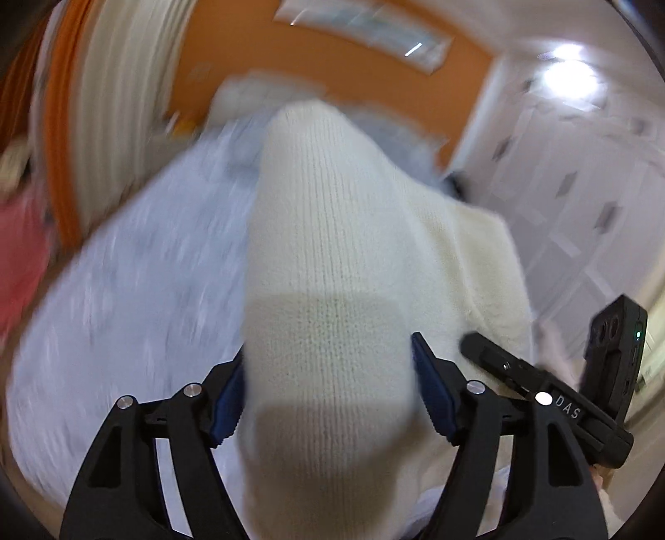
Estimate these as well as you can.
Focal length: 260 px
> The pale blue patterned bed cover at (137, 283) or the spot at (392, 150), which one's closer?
The pale blue patterned bed cover at (137, 283)
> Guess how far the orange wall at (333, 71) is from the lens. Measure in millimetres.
About 1642mm
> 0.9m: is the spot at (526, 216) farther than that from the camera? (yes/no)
Yes
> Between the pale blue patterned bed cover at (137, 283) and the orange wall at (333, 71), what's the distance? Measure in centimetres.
About 210.4cm
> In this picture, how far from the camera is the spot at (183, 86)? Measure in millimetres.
About 1450mm
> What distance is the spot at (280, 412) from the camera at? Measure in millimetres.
About 77mm
